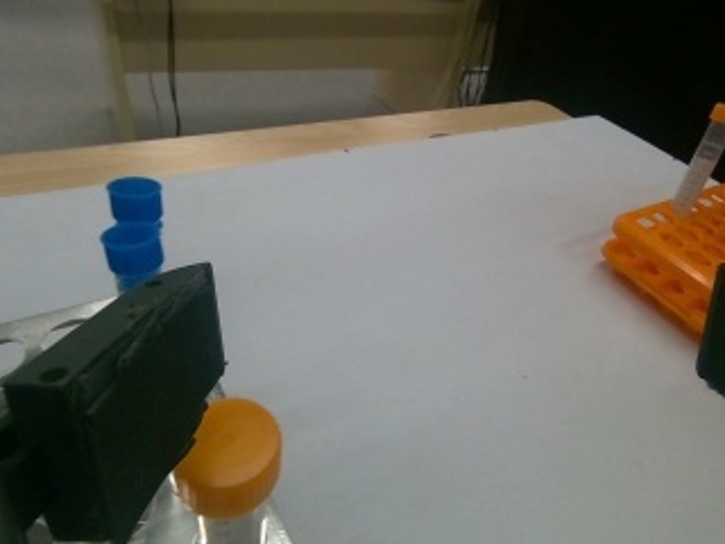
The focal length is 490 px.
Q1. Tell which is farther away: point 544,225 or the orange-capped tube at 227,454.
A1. point 544,225

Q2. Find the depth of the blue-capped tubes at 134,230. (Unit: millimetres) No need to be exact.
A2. 157 mm

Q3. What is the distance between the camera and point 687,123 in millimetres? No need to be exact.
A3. 1093 mm

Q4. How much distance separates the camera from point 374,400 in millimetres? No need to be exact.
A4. 265 mm

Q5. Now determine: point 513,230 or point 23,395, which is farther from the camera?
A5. point 513,230

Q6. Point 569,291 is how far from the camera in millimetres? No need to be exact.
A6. 355 mm

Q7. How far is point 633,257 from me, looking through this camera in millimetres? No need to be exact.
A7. 357 mm

